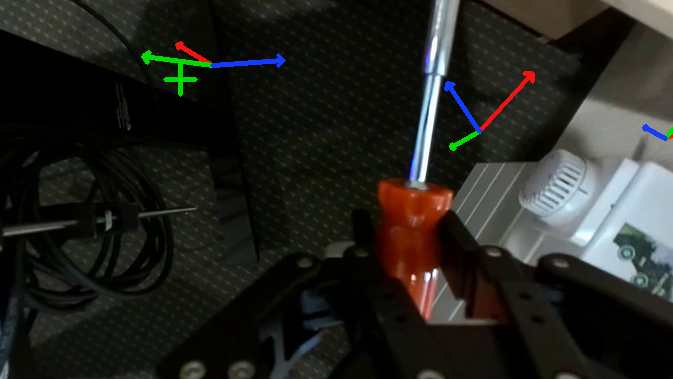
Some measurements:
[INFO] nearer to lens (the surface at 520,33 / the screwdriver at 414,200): the screwdriver at 414,200
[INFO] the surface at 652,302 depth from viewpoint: 10.1 cm
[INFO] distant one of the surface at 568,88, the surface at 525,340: the surface at 568,88
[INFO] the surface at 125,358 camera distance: 102.6 cm
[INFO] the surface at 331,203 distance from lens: 95.2 cm
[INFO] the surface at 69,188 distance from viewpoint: 98.1 cm
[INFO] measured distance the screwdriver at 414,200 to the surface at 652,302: 8.0 cm
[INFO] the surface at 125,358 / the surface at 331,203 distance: 69.1 cm
